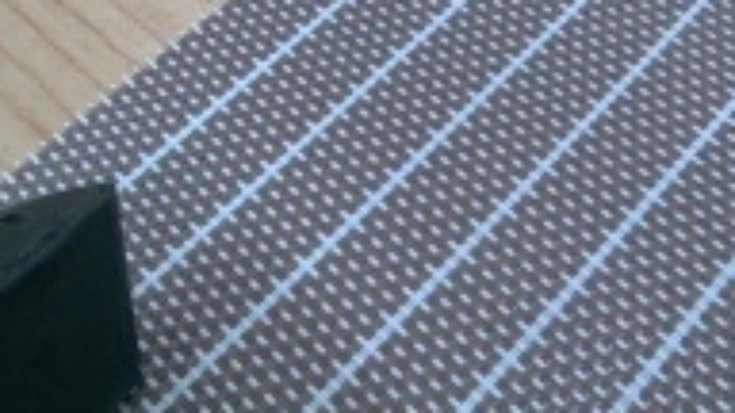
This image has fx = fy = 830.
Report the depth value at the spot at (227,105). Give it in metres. 0.113 metres
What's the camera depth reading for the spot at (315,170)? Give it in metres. 0.107 metres
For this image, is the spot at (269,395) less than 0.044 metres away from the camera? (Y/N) N
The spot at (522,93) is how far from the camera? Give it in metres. 0.109 metres
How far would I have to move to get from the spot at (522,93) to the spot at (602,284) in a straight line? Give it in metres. 0.028 metres
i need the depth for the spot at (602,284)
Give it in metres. 0.097 metres
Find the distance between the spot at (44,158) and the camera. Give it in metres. 0.112 metres
